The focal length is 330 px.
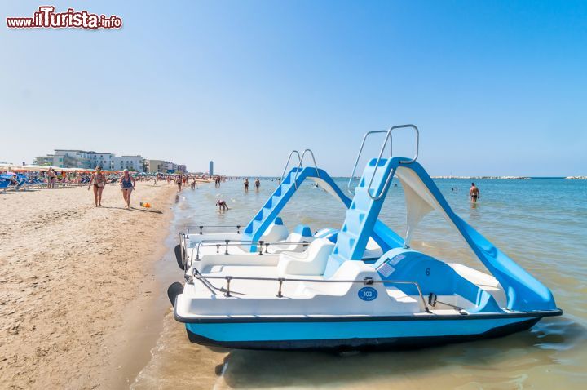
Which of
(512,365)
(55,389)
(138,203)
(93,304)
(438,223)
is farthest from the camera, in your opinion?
(138,203)

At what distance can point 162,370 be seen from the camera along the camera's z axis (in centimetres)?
424

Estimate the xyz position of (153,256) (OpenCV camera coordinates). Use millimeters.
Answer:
(-4086, 1799, 9680)

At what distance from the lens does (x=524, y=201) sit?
123 ft

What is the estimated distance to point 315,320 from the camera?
4.19 metres

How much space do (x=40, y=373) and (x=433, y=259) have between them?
216 inches

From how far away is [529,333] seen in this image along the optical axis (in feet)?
18.5

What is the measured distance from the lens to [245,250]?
7.55 m

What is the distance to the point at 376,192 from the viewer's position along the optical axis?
5242 millimetres

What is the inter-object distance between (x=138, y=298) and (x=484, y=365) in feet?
19.9

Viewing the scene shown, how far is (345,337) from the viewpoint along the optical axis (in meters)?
4.41

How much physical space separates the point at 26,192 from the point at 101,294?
90.0ft

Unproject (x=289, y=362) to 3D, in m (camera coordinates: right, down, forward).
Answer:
(-0.06, 2.27, 4.50)

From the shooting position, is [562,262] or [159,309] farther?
[562,262]

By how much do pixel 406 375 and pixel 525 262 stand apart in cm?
796

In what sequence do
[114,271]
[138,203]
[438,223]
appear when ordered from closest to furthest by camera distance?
[114,271] < [438,223] < [138,203]

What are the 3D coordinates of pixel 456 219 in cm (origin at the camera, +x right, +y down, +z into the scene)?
(276, 42, 560)

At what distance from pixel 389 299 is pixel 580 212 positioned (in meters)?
28.9

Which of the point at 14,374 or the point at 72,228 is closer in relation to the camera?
the point at 14,374

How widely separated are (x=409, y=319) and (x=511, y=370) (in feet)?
5.60

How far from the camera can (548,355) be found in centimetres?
504

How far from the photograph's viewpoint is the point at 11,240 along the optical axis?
9.38m
